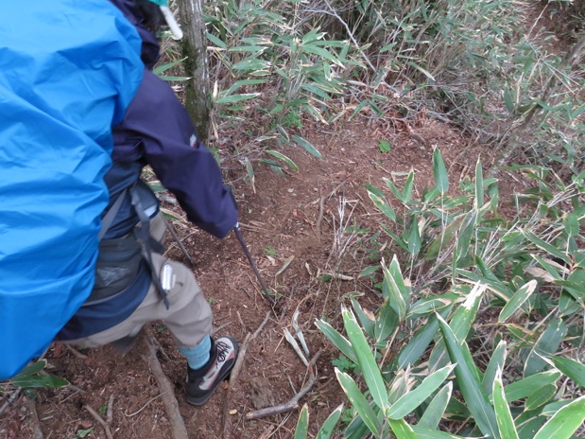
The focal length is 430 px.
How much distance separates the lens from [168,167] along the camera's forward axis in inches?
53.8

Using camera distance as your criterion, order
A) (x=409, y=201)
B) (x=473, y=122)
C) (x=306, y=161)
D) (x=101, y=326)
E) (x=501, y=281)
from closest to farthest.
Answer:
(x=101, y=326) < (x=501, y=281) < (x=409, y=201) < (x=306, y=161) < (x=473, y=122)

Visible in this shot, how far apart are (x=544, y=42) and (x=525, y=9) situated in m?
0.53

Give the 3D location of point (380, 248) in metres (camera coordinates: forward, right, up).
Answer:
(2.60, 0.51, -0.17)

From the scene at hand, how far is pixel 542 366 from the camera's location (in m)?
1.53

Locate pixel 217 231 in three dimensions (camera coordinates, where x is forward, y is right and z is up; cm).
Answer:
(168, -30, -5)

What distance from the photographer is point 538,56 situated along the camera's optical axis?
12.5 ft

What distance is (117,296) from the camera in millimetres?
1432

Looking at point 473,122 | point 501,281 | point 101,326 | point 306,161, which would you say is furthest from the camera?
point 473,122

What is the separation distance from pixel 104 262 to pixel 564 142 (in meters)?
3.84

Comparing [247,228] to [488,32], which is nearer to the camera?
[247,228]

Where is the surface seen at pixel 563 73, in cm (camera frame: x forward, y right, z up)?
(321, 195, 106)

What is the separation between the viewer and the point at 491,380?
53.4 inches

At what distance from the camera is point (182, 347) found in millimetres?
1879

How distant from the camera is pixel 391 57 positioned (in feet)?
12.1

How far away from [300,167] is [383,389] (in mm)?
2011

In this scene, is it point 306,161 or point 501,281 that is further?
point 306,161

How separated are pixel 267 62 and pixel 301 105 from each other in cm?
45

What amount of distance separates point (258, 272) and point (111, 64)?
1519 millimetres

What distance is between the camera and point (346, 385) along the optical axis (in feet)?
4.22

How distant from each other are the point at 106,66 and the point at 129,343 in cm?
115

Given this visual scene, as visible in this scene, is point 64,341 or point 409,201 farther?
point 409,201

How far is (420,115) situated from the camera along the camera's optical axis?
3.71 metres
